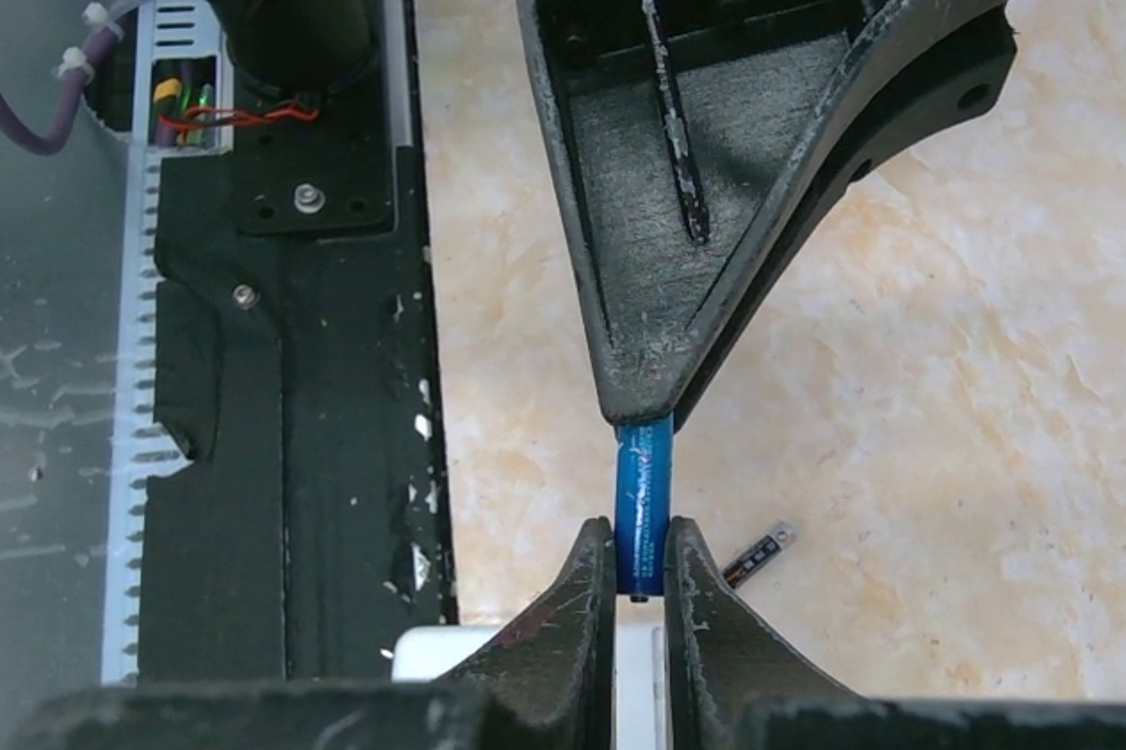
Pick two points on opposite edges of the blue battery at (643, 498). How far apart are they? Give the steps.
Physical size ~ 3.1 cm
Edge pixels: (641, 597), (645, 425)
Apparent size = sqrt((645 - 641)**2 + (597 - 425)**2) = 172 px
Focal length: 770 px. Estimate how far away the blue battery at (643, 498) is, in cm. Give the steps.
Depth = focal length * physical size / apparent size = 770 * 3.1 / 172 = 13.9 cm
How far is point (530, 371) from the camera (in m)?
0.350
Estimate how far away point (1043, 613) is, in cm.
34.2
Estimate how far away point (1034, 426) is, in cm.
37.0
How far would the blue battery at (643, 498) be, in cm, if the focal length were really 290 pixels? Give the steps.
Depth = focal length * physical size / apparent size = 290 * 3.1 / 172 = 5.2 cm
